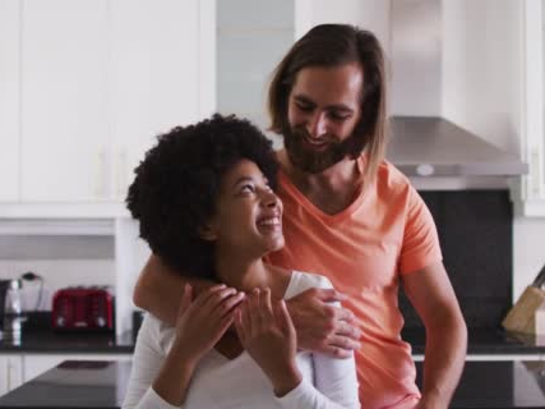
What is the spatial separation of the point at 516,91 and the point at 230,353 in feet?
7.99

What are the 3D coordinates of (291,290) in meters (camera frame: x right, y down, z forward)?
(0.03, 0.13, 1.22)

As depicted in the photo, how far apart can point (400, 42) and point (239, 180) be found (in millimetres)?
2320

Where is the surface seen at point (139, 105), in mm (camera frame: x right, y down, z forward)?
(-537, -401, 3298)

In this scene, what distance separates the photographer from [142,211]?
3.92ft

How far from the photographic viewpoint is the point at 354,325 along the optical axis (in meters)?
1.25

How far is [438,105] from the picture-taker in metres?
3.33

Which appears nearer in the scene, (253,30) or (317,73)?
(317,73)

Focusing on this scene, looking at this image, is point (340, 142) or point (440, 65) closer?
point (340, 142)

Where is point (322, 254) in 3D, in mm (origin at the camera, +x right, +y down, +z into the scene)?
(84, 85, 1356)

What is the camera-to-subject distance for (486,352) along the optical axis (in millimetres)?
2955

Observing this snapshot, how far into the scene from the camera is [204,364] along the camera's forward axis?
1175mm

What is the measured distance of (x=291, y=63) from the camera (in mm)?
1373

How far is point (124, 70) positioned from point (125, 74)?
0.05 feet

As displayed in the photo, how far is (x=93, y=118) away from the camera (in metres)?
3.31

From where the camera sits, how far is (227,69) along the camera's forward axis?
3.33m

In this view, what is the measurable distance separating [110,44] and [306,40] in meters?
2.11

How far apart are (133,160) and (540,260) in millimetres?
1825

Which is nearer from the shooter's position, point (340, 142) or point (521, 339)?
point (340, 142)

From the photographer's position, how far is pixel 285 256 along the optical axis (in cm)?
137

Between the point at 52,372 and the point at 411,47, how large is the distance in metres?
1.96
